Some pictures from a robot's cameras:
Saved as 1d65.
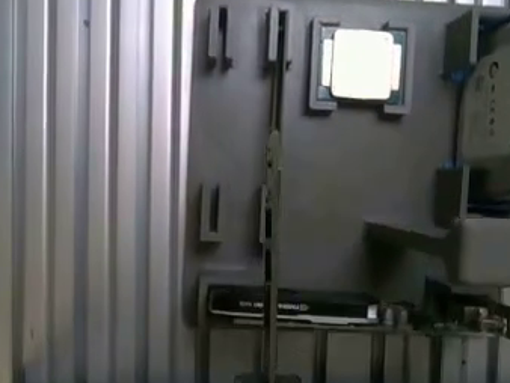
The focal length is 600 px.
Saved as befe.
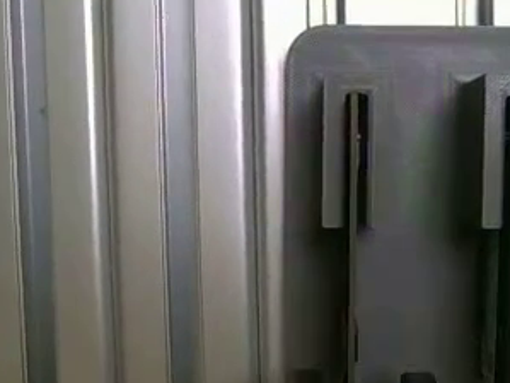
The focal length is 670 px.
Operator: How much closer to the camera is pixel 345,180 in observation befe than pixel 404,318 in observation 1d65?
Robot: 16.2 cm.
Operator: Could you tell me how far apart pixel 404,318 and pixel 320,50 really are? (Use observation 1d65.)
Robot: 17.0 cm.
